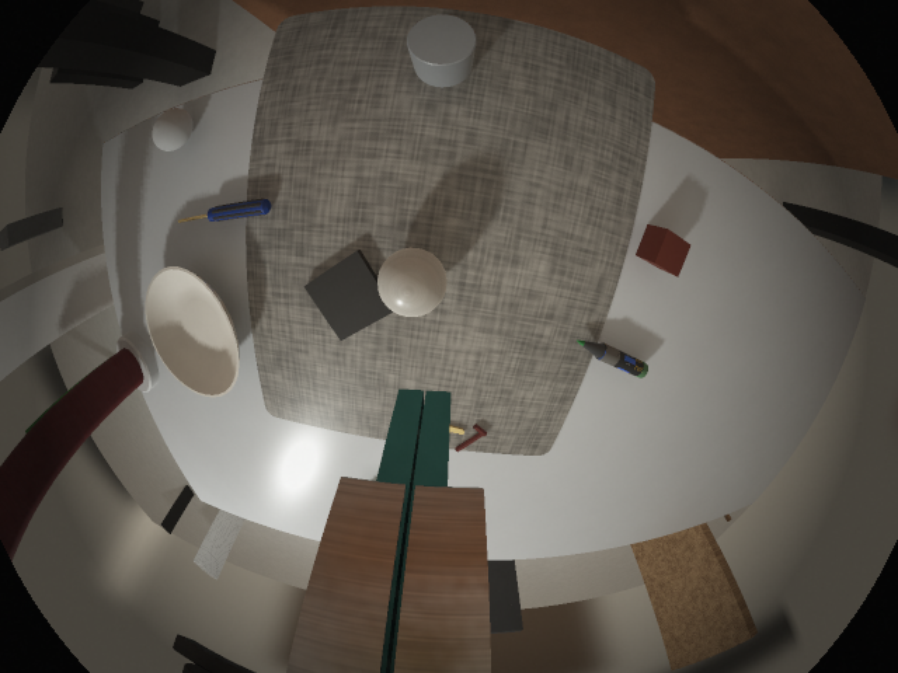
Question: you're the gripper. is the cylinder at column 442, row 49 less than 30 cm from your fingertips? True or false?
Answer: true

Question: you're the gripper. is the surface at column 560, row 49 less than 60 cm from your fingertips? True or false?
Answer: true

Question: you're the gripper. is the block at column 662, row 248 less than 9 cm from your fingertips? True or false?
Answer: false

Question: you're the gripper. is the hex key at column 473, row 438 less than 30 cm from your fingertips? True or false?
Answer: true

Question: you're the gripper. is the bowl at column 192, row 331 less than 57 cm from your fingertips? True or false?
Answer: true

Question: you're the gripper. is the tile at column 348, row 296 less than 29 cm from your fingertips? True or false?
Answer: true

